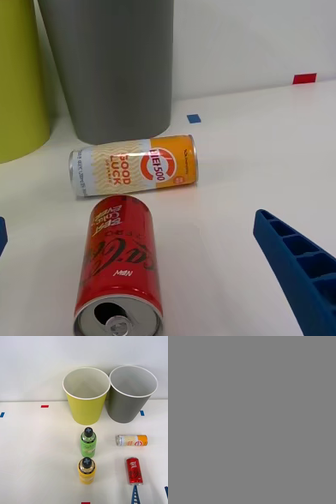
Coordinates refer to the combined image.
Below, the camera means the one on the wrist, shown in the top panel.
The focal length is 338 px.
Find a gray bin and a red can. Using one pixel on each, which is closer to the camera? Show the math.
Gray bin: pixel (111, 52), depth ≈ 43.1 cm
Red can: pixel (118, 273), depth ≈ 19.5 cm
Compare the depths: 19.5 < 43.1
Closer: red can
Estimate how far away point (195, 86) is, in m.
0.633
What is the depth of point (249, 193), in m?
0.341
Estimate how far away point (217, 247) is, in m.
0.278
